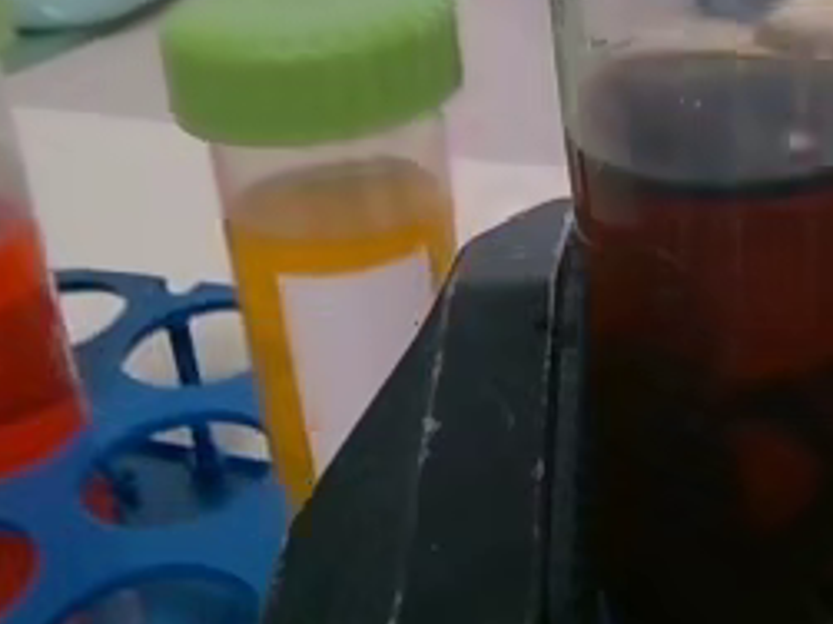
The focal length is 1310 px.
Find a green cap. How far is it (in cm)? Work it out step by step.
Position in the image: (323, 51)
Edges: (168, 72), (454, 36)
Span in pixels = √((454 - 168)² + (72 - 36)²) = 288 px
Real span ≈ 3.3 cm
Distance = focal length · real span / span in pixels = 1310 · 3.3 / 288 = 15.0 cm
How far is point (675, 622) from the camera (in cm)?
8.0
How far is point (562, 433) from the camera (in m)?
0.07
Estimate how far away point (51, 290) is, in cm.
19.9
